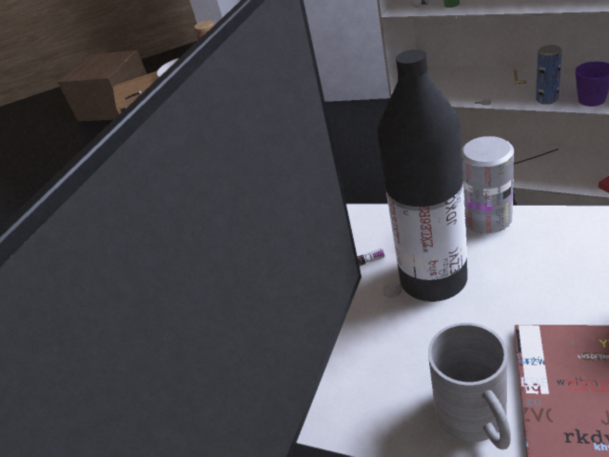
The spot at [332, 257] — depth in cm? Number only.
59.2
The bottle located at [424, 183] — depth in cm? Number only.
62.3
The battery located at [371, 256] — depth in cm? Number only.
80.9
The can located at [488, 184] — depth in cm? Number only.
75.2
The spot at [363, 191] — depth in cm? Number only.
214.4
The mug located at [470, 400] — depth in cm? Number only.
54.5
